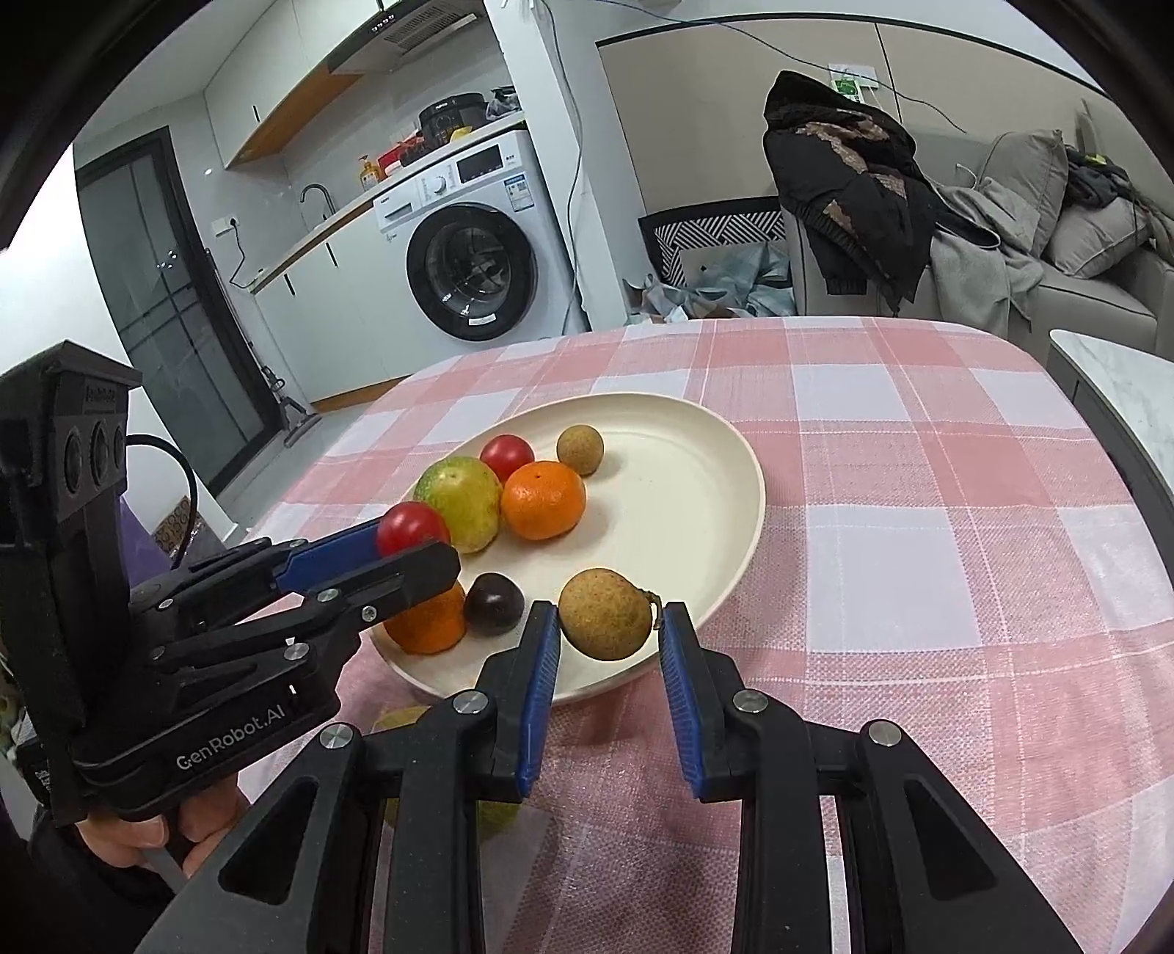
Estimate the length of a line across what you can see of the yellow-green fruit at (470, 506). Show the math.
Physical size ≈ 4.6 cm
Edge pixels: (435, 463), (495, 536)
Apparent size = √((495 − 435)² + (536 − 463)²) = 94 px
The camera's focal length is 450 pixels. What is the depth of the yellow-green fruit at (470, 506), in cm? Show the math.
Depth = focal length × physical size / apparent size = 450 × 4.6 / 94 = 22.0 cm
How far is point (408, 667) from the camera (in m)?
0.16
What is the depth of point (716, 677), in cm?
9.0
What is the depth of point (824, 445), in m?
0.23
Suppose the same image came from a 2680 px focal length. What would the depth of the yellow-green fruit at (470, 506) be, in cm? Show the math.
Depth = focal length × physical size / apparent size = 2680 × 4.6 / 94 = 131.1 cm
